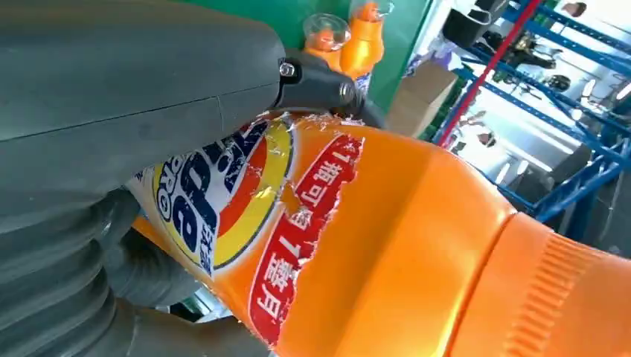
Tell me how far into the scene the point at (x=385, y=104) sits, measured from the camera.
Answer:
35.0 inches
